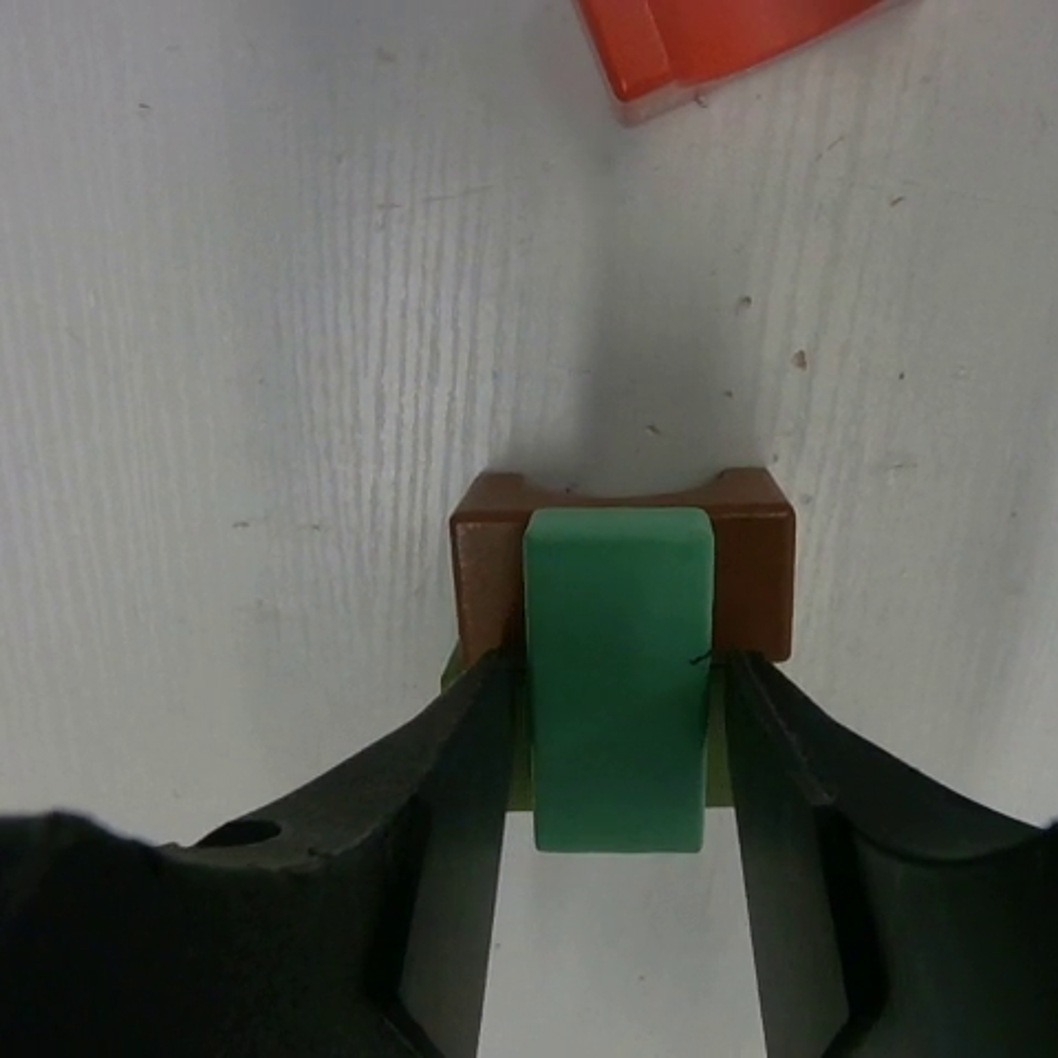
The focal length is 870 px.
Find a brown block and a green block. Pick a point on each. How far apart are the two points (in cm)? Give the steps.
Brown block: pixel (752, 516), depth ≈ 14.8 cm
Green block: pixel (620, 583), depth ≈ 13.5 cm
Offset across the image ≈ 2.5 cm
Depth offset = 14.8 - 13.5 = 1.3 cm
Straight-line distance = √(offset across the image² + depth offset²) = √(2.5² + 1.3²) = 2.8 cm
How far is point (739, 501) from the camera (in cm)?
15.0
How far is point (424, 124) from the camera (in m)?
0.155
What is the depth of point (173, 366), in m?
0.168
